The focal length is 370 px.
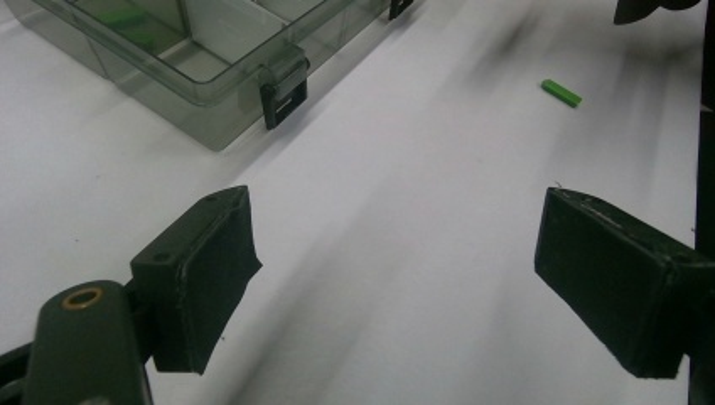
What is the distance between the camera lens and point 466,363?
0.448 feet

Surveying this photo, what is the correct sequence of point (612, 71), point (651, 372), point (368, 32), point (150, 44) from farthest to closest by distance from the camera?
point (612, 71)
point (368, 32)
point (150, 44)
point (651, 372)

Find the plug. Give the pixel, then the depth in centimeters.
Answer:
(562, 93), 22.2 centimeters

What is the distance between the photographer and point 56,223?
13.3cm

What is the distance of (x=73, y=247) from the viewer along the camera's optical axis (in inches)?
5.13

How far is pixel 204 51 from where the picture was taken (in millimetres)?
188

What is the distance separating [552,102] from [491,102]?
0.043 meters

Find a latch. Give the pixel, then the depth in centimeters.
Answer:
(280,88), 15.1 centimeters

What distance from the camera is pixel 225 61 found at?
187 millimetres

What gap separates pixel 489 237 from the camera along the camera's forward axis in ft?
0.545

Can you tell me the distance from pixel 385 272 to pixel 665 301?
99 millimetres

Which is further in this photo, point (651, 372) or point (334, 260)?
point (334, 260)

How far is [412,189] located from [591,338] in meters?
0.097

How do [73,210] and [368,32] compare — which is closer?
[73,210]

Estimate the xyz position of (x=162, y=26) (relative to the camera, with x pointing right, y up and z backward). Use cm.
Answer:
(-10.1, 9.2, -19.0)

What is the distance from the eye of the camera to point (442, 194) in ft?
0.567

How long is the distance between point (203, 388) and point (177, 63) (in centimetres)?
15.0

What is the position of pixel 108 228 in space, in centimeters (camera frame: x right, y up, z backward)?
(-9.3, -1.0, -13.6)

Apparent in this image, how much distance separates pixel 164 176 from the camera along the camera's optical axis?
0.494 feet
